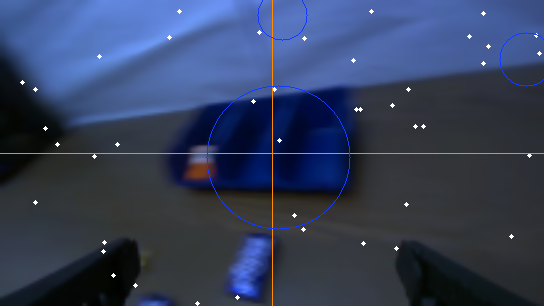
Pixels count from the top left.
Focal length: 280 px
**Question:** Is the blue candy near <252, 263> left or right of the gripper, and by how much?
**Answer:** 0.9 inches to the left

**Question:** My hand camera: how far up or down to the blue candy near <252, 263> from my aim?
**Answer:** 7.5 inches down

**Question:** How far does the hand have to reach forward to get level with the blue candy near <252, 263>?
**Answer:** 6.0 inches

